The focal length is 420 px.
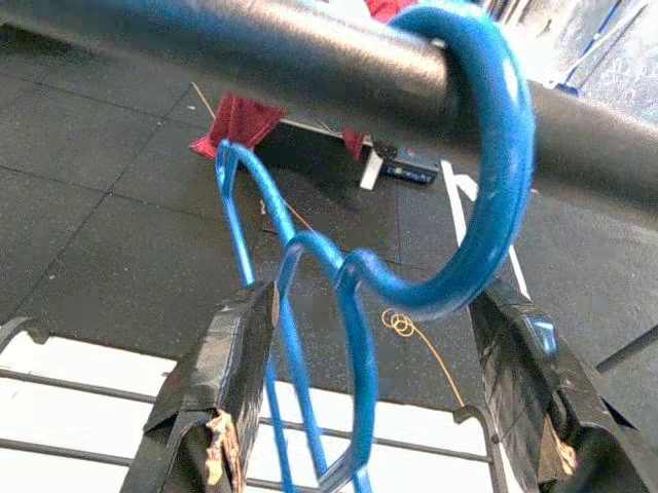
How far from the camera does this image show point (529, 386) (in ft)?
0.235

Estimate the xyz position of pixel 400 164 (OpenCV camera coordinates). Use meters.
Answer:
(0.253, -0.275, 1.493)

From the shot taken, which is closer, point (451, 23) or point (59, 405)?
point (451, 23)

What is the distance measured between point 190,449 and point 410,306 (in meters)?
0.041

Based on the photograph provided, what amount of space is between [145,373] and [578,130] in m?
0.938

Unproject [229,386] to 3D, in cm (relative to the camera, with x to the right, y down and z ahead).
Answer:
(-1.7, 2.4, 7.0)

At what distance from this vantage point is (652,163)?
0.086m

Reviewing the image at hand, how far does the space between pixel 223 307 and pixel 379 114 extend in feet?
0.166

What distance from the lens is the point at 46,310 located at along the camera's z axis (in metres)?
0.892

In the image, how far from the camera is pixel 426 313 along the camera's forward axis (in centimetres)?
6.8

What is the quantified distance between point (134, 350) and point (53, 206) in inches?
19.07

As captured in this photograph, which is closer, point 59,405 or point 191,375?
point 191,375

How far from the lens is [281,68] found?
71mm

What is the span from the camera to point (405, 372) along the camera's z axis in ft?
3.296

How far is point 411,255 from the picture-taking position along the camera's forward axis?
50.56 inches

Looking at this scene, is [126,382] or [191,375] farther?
[126,382]

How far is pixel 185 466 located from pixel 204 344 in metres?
0.020

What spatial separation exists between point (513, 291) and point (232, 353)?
0.058 metres

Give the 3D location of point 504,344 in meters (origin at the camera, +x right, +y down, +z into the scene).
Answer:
(0.034, 0.020, 0.080)

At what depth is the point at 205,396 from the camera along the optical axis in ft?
0.217

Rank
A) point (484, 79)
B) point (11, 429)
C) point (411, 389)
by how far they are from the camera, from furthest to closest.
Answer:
1. point (411, 389)
2. point (11, 429)
3. point (484, 79)

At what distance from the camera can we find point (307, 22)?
7.0 cm

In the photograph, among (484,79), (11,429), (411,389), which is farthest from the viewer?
(411,389)
